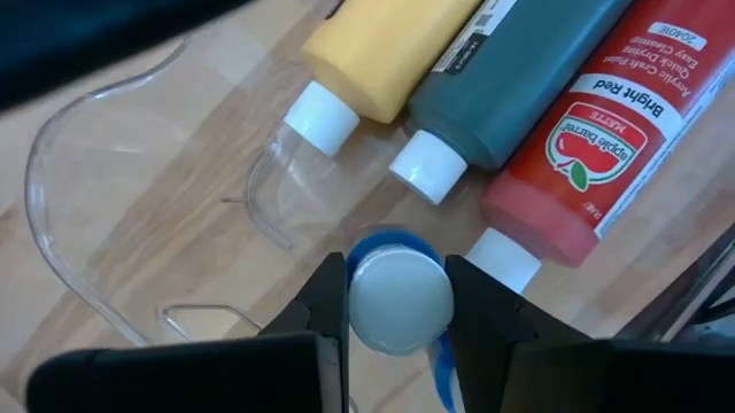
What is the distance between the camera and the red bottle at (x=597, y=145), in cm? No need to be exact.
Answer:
roughly 14 centimetres
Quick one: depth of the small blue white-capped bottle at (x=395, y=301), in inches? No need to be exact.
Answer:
roughly 4 inches
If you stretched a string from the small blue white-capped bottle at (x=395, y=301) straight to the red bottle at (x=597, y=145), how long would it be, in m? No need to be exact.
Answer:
roughly 0.10 metres
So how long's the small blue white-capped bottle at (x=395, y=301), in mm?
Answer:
roughly 36 millimetres
